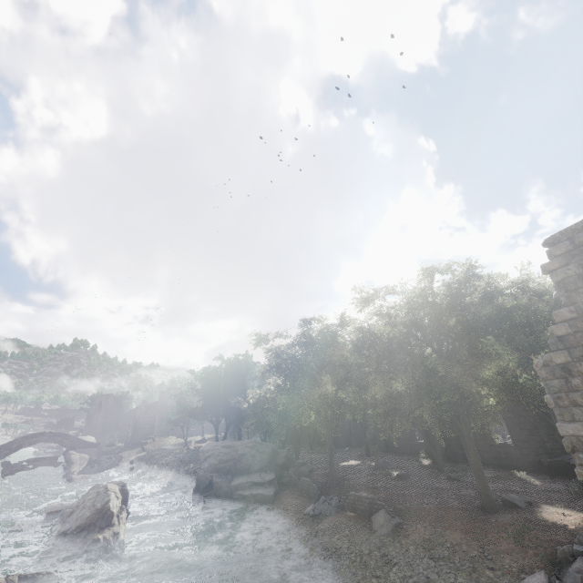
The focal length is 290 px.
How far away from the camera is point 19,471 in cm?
4222

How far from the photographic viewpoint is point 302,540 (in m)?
14.5

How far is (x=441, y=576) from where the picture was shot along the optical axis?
1026 cm

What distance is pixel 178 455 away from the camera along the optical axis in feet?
129

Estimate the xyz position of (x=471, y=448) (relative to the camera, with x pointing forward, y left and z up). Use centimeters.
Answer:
(1436, -886, -774)

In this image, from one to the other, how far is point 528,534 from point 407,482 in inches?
346

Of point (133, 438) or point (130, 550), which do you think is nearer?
point (130, 550)

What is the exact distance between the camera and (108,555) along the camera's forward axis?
15430 millimetres

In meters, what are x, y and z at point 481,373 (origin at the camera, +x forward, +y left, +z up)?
(11.43, -7.45, -3.23)

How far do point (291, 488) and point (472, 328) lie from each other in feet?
56.2

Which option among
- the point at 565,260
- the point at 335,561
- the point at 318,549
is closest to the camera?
the point at 565,260

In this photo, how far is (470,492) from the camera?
16.5 m

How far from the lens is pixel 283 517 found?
17562 millimetres

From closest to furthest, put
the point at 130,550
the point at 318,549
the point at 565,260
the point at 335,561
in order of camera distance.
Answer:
the point at 565,260, the point at 335,561, the point at 318,549, the point at 130,550

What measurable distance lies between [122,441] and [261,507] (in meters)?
61.9

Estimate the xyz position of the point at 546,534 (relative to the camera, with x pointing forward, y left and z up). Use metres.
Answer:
(11.07, -9.67, -9.22)

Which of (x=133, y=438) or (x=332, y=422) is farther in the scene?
(x=133, y=438)

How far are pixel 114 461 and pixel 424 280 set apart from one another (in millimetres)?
51253

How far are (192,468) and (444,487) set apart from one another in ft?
83.9

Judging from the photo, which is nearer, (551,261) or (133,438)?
(551,261)

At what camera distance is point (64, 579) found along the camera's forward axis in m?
12.9

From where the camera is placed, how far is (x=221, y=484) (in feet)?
72.3

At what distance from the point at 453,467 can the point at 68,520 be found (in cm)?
2661
